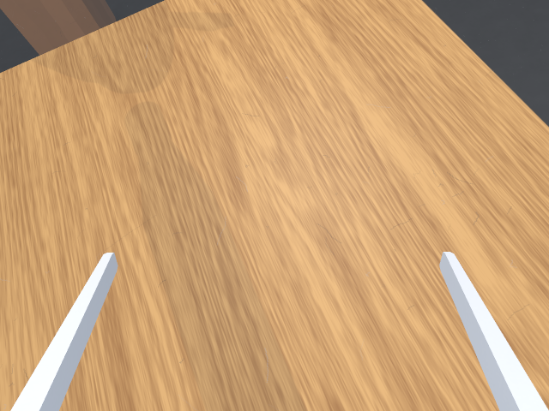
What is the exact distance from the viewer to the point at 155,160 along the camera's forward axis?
14.84 inches

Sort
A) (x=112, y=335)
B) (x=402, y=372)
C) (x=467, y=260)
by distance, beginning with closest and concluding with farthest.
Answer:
(x=402, y=372) → (x=467, y=260) → (x=112, y=335)

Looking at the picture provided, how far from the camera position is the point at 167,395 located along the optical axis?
0.929ft

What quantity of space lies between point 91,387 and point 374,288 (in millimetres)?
197

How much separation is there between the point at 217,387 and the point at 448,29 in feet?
1.113

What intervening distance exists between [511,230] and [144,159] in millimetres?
284

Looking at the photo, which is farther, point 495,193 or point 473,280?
point 495,193

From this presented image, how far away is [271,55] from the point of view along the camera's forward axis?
410 mm

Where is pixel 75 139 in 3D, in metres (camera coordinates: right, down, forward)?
(-0.180, -0.060, 0.407)

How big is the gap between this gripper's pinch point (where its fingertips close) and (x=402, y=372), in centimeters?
16.4

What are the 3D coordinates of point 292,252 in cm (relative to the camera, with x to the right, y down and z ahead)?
(1.2, 3.3, 31.4)

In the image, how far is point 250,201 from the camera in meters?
0.340

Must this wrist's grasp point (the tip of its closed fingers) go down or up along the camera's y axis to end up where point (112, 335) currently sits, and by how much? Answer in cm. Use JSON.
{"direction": "down", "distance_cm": 7.3}

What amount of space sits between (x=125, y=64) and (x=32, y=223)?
178 mm

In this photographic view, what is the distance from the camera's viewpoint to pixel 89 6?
1523 mm

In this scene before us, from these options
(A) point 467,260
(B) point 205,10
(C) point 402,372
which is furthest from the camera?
(B) point 205,10

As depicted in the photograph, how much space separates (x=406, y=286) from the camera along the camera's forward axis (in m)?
0.287

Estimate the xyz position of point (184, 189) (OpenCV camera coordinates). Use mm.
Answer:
(-71, -13, 357)

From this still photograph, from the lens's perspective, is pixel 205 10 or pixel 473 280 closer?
pixel 473 280

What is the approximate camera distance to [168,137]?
387mm

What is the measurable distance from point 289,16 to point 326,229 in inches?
9.07

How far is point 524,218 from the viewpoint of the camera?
0.293 meters

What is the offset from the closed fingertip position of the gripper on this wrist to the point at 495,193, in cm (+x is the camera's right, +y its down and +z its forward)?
(14.9, -2.5, 16.3)

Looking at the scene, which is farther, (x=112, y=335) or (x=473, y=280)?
(x=112, y=335)

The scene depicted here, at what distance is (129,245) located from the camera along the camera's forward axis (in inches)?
13.45

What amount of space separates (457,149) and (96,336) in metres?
0.290

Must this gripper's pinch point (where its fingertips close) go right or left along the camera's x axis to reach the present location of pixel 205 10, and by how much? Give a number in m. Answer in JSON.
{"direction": "left", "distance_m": 0.072}
